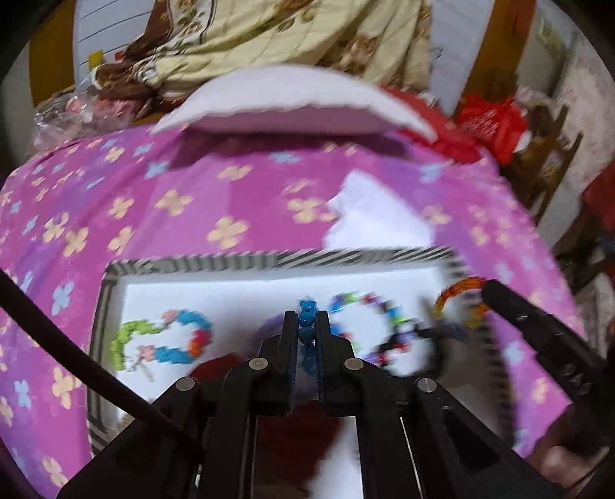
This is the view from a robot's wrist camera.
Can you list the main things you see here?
Beaded bracelets, striped-edge box, flowered cloth, pillow, black gripper
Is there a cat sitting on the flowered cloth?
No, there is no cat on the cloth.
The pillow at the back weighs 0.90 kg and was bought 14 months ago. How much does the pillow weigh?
The pillow weighs 0.90 kg.
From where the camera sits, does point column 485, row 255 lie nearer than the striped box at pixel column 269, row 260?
no
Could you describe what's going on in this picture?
A black gripper is reaching over a white-bottomed box with a striped rim that holds several colorful beaded bands. The box rests on a purple-pink cloth printed with flowers, with a pillow and some folded fabric behind it. The background is cluttered, with red items and wooden furniture off to the right.
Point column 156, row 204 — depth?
8.9in
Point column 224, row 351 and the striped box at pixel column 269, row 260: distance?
3.1in
